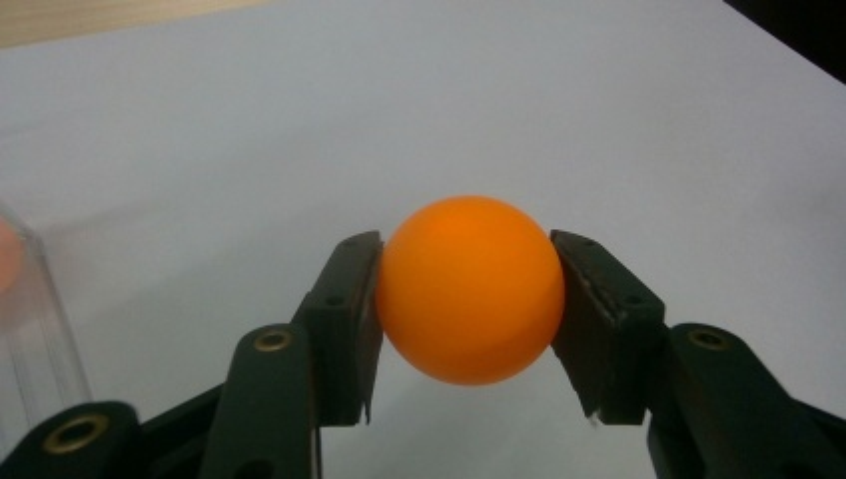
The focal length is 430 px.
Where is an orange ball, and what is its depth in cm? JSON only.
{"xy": [471, 274], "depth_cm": 7.1}
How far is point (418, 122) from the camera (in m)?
0.258
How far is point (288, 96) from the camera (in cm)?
24.5
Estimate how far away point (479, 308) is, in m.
0.073
